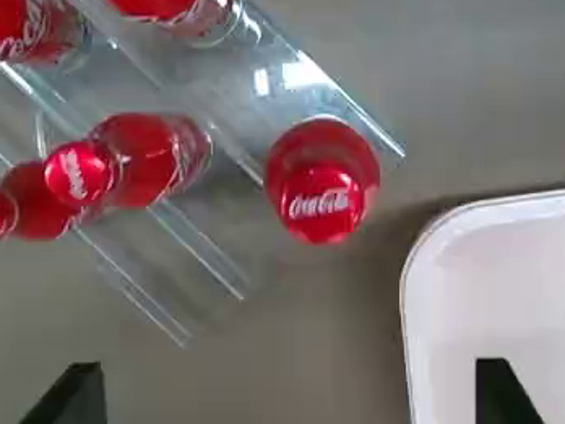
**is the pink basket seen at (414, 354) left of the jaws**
No

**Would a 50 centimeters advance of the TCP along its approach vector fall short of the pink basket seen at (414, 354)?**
No

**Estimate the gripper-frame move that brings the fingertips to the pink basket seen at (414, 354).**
6.1 centimeters to the right, 10.6 centimeters down and 23.0 centimeters forward

